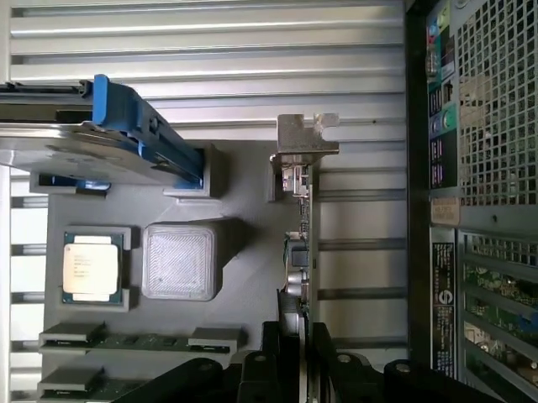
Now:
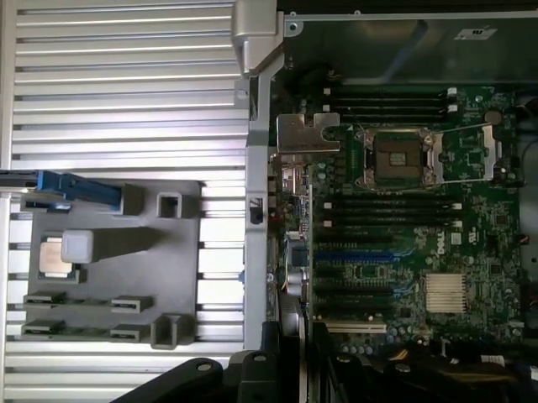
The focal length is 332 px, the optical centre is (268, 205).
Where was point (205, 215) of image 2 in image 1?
[328, 197]
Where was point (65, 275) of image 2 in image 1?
[105, 298]
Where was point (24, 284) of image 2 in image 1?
[37, 310]
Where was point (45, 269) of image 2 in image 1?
[73, 288]
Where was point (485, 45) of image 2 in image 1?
out of view
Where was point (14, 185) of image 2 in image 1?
[33, 118]
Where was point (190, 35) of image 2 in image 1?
out of view
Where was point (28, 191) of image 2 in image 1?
[63, 133]
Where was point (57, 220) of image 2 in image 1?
[88, 207]
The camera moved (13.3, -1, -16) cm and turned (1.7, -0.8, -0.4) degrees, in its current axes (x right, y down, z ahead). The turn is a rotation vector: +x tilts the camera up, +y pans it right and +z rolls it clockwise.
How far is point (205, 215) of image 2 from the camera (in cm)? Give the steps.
Same point in image 1: (328, 197)
Lens distortion: small
With the camera's turn undone = (328, 197) rotated by (-1.7, 0.8, 0.4) degrees = (333, 207)
Disparity in x = 333 - 205 = 128 px
Pixels from centre = 333 - 268 = 65 px
Depth = (focal length * move right - pixels from centre * move ahead) / disparity = (332 * 13.3 - 65 * (-16)) / 128 = (4415.6 - (-1040)) / 128 = 5455.6 / 128 = 42.6 cm
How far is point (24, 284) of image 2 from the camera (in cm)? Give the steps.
Same point in image 1: (37, 310)
Lens distortion: small
With the camera's turn undone = (37, 310) rotated by (-1.7, 0.8, 0.4) degrees = (41, 318)
Disparity in y = 318 - 284 = 34 px
Pixels from centre = 318 - 205 = 113 px
Depth = (focal length * move down - pixels from centre * move ahead) / disparity = (332 * (-1) - 113 * (-16)) / 34 = (-332 - (-1808)) / 34 = 1476 / 34 = 43.4 cm
